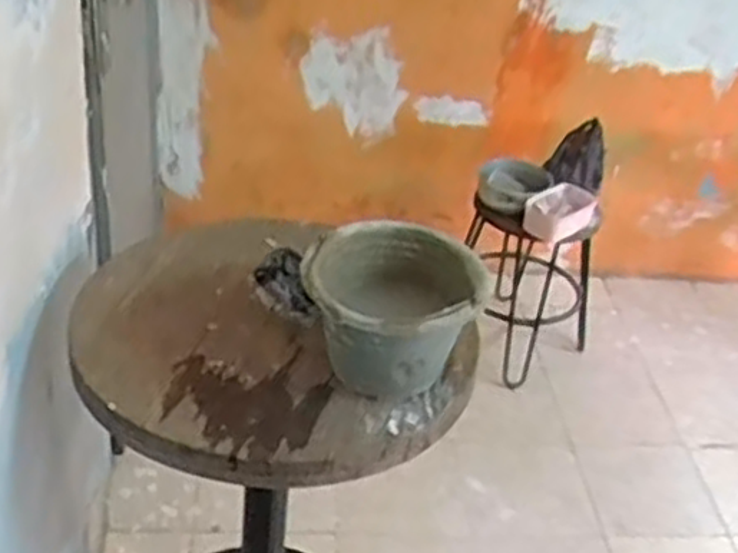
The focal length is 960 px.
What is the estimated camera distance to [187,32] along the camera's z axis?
259.9 centimetres

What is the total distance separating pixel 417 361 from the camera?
1244 mm

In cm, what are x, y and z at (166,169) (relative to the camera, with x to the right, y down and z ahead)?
(-58.6, -30.9, 281.2)

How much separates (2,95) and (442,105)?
1.687 m

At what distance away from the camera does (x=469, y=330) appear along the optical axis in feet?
4.346

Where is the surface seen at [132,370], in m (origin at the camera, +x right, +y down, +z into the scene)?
(-0.310, 0.123, 1.267)

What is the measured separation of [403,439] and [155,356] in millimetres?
353

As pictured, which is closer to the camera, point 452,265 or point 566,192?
point 452,265

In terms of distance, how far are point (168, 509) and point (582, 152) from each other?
1371mm

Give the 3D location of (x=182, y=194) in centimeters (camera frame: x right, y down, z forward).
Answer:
(-54.0, -23.9, 280.9)

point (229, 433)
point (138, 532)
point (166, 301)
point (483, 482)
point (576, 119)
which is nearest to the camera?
point (229, 433)

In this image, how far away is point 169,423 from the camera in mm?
1205

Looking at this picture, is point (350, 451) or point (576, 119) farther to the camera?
point (576, 119)

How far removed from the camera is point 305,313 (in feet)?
4.660

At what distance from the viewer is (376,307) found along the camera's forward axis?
1.238 meters

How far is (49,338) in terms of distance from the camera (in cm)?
149.5

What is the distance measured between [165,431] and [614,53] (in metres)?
2.084

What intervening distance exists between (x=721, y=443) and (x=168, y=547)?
4.589 ft

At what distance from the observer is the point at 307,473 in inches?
46.76

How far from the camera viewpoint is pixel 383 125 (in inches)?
111.68

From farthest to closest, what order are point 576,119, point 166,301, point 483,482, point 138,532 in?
point 576,119, point 483,482, point 138,532, point 166,301

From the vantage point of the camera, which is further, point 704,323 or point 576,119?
point 704,323

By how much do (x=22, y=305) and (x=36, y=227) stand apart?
0.123 metres
